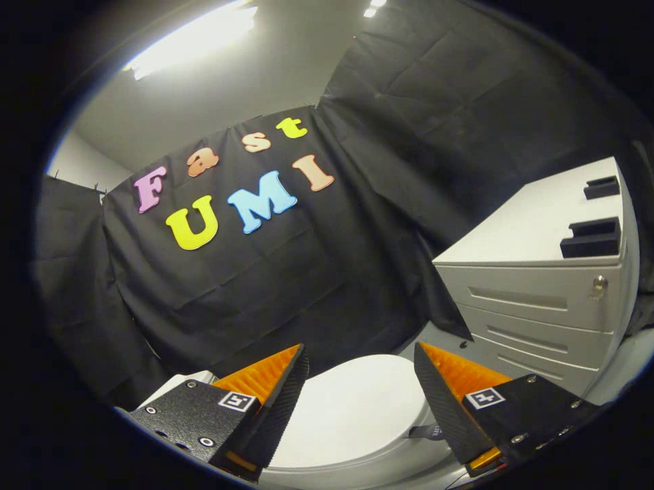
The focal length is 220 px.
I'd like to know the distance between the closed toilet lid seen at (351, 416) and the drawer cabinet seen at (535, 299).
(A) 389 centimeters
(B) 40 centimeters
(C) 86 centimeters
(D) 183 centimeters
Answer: B
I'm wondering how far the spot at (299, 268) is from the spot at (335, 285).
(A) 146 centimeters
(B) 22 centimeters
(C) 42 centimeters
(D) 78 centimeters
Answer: B
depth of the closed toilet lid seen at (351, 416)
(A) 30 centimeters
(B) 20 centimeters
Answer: A
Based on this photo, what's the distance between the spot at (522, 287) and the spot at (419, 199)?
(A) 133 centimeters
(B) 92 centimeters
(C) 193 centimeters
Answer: B
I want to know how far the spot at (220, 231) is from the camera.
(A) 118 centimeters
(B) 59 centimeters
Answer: A
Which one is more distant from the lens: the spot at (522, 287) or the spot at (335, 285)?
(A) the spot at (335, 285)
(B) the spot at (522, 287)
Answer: A
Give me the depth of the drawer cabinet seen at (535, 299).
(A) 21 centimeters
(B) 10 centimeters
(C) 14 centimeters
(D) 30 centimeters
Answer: A
